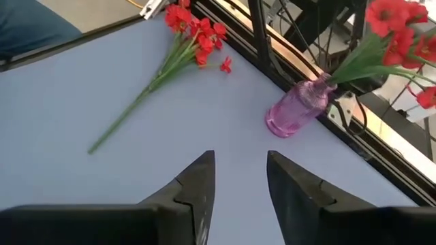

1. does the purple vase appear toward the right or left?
Right.
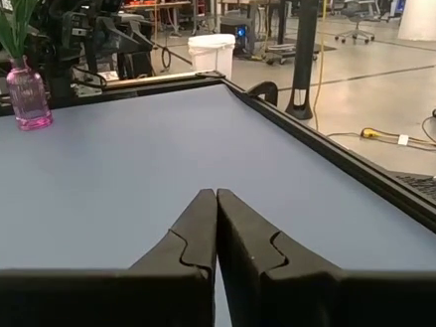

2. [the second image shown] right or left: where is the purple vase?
Left.
